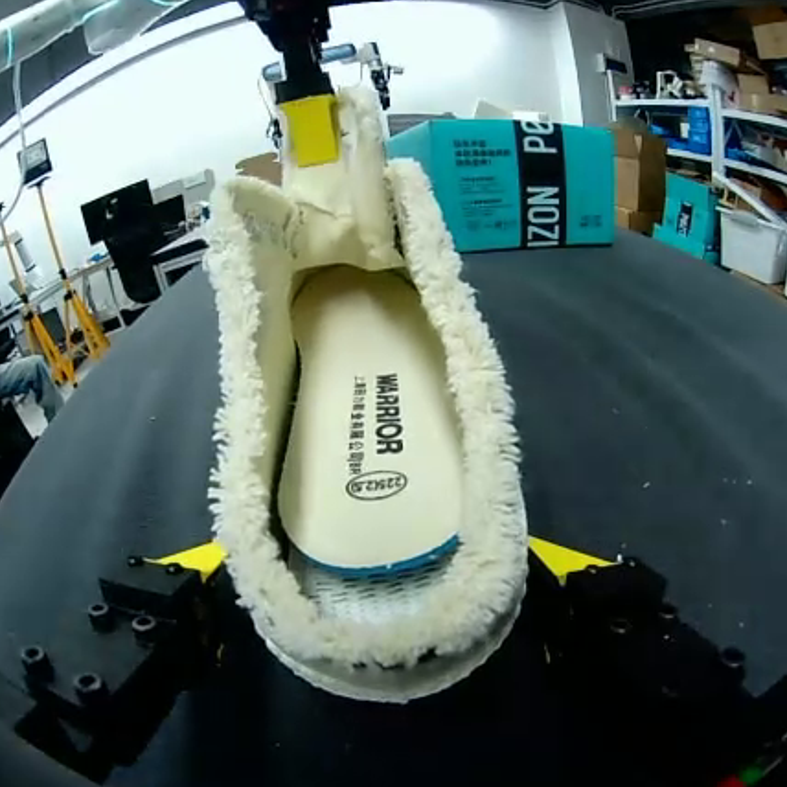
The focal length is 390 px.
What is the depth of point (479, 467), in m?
0.07
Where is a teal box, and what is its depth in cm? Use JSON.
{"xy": [519, 184], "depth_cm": 34.4}
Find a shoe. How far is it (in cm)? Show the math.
Position in the image: (366, 502)
Opposite edges: (217, 415), (503, 379)
Size in pixels = √((503 − 217)² + (415 − 379)²) = 288 px
Physical size ≈ 6.7 cm
Distance from the camera = focal length × physical size ÷ size in pixels = 390 × 6.7 ÷ 288 = 9.1 cm
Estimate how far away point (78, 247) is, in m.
2.64
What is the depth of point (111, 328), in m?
3.30
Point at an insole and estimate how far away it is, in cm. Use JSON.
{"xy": [372, 460], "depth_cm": 9.9}
